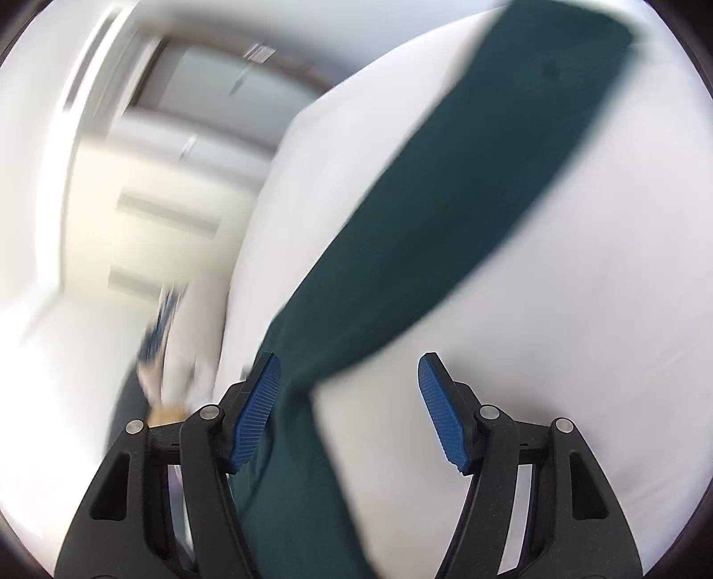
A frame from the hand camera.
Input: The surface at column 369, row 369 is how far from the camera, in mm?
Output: 183
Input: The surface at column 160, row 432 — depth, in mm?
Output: 62
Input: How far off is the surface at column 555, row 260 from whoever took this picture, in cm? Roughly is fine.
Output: 10
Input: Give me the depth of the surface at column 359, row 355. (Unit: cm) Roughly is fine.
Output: 19
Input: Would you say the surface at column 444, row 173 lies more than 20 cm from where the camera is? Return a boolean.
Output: false
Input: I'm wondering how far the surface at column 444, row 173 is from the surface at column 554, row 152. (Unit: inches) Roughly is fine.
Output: 3
